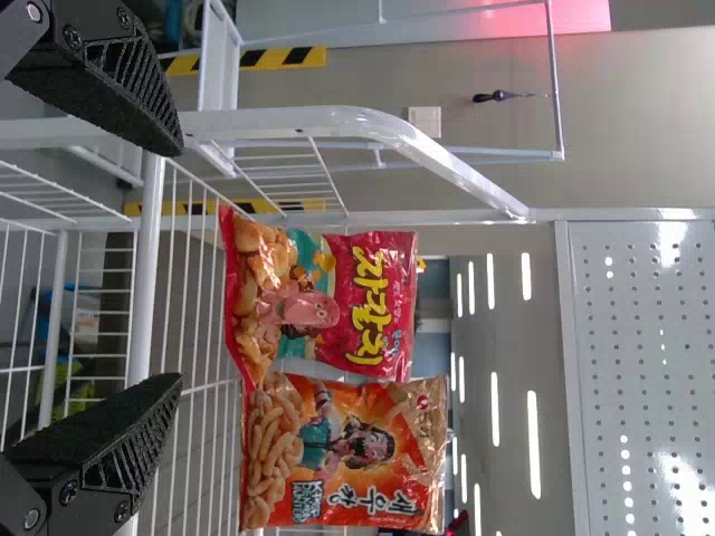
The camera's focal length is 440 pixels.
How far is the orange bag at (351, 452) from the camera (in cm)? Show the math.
Physical size ≈ 20.2 cm
Opposite edges: (244, 450), (444, 455)
Apparent size = √((444 − 244)² + (455 − 450)²) = 200 px
Distance from the camera = focal length × physical size ÷ apparent size = 440 × 20.2 ÷ 200 = 44.4 cm
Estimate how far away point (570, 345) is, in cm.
48.3
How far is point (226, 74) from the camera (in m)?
1.52
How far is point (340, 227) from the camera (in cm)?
52.5
